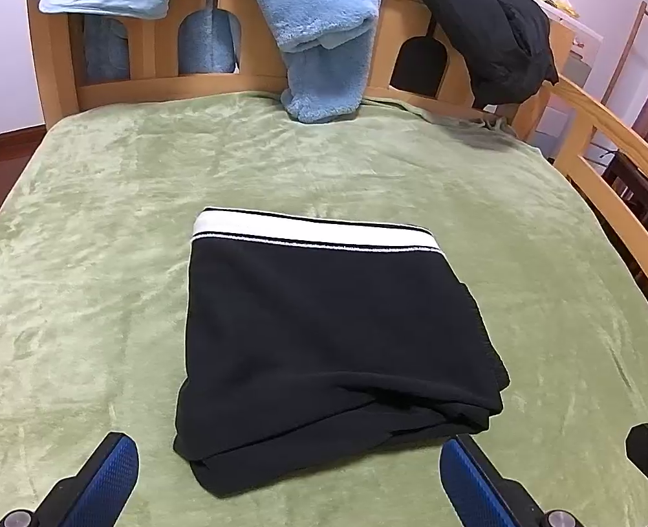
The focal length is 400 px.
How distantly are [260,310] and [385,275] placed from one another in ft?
0.461

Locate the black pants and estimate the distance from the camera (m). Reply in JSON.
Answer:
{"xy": [328, 338], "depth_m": 0.374}

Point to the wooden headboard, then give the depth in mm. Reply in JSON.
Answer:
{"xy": [167, 86], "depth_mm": 827}

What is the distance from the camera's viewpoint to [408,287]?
422 millimetres

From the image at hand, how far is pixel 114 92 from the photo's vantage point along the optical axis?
79.4 centimetres

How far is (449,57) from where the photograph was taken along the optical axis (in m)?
0.902

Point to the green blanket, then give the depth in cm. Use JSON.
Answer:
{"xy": [89, 267], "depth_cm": 45.6}

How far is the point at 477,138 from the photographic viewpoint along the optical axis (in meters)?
0.956

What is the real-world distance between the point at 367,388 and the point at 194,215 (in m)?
0.371

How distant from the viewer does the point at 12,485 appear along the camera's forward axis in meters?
0.249

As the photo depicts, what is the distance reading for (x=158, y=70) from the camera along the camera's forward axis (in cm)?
80.5

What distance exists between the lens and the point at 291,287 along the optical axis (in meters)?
0.404

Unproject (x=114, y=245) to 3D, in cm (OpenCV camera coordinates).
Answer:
(-28.5, -3.2, 49.2)

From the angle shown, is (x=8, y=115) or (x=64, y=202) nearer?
(x=64, y=202)

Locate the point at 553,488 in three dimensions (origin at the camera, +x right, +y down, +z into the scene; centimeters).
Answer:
(27.8, 24.6, 35.2)

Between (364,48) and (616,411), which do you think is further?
(364,48)

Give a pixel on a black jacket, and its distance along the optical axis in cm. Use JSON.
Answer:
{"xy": [484, 28], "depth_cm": 68.1}

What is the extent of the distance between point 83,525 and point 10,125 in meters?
1.989

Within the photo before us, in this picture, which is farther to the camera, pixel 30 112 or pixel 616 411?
pixel 30 112

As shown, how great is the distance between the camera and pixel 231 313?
1.236ft

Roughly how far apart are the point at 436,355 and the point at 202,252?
10.69 inches
